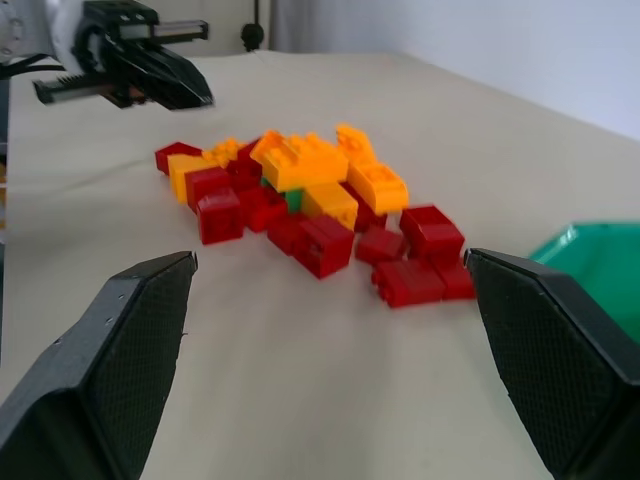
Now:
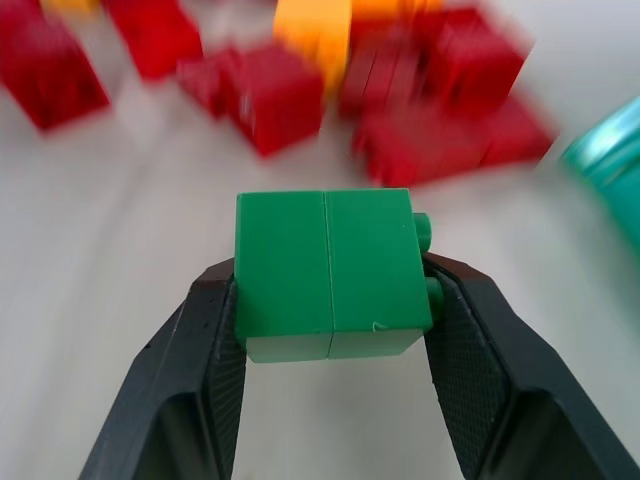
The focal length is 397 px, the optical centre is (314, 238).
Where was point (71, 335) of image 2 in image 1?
[214, 360]
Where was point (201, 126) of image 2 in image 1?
[281, 259]
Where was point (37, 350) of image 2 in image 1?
[196, 365]
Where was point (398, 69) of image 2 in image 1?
[397, 241]
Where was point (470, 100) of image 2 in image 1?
[438, 262]
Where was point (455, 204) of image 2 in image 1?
[429, 318]
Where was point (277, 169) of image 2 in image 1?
[326, 288]
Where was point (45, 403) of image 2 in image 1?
[203, 392]
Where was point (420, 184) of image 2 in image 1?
[409, 305]
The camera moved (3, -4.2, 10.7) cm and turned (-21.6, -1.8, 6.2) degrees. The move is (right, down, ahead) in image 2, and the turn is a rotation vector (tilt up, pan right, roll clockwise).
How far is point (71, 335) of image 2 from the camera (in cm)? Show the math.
Same point in image 1: (214, 360)
Lens distortion: small
Corrected for the turn = (214, 360) rotated by (21.6, 1.8, -6.2) degrees = (237, 215)
Disparity in x = 237 - 71 = 166 px
Pixels from centre = 237 - 314 = -77 px
Depth = (focal length * move right - pixels from centre * move ahead) / disparity = (397 * 3 - (-77) * 10.7) / 166 = (1191 - (-823.9)) / 166 = 2014.9 / 166 = 12.1 cm
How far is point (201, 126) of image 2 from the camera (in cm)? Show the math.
Same point in image 1: (281, 259)
Lens distortion: small
Corrected for the turn = (281, 259) rotated by (21.6, 1.8, -6.2) degrees = (286, 108)
Disparity in x = 286 - 201 = 85 px
Pixels from centre = 286 - 314 = -28 px
Depth = (focal length * move right - pixels from centre * move ahead) / disparity = (397 * 3 - (-28) * 10.7) / 85 = (1191 - (-299.6)) / 85 = 1490.6 / 85 = 17.5 cm
